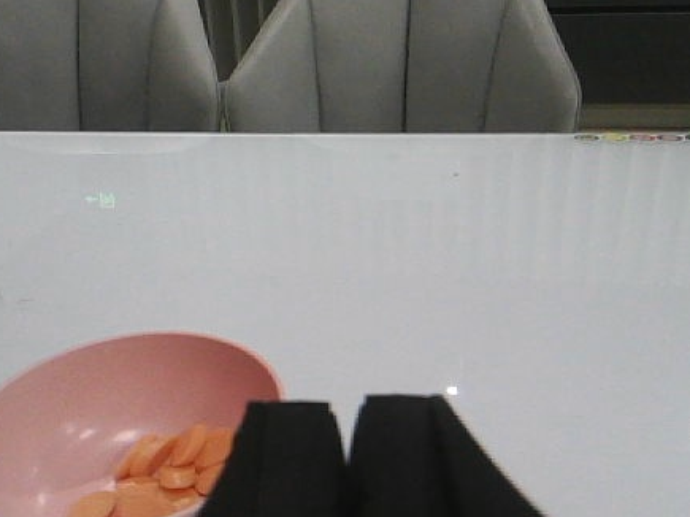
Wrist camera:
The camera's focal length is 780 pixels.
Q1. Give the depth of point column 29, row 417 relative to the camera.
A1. 35.5 cm

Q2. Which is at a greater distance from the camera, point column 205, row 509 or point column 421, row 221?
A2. point column 421, row 221

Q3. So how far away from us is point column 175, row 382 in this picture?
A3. 38.9 cm

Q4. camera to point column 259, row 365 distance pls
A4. 36.8 cm

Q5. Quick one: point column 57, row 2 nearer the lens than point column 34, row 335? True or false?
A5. false

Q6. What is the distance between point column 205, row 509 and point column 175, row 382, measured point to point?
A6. 30.7 cm

